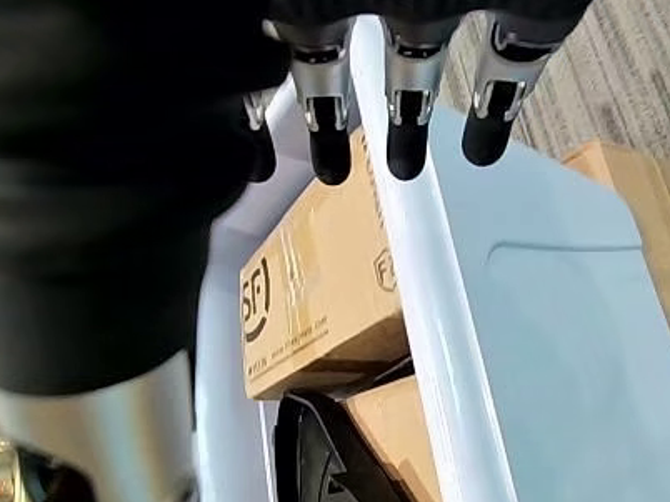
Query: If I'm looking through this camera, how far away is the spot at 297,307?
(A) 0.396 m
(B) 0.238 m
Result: A
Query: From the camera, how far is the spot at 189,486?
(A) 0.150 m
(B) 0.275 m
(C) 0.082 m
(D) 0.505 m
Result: C
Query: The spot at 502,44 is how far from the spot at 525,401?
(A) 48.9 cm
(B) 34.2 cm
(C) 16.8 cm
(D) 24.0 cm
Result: C
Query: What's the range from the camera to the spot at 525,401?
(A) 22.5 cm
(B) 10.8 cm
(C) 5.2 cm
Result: A
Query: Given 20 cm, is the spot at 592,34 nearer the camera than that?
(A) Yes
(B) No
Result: B
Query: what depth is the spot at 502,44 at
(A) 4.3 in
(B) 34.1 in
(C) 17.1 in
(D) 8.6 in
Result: A
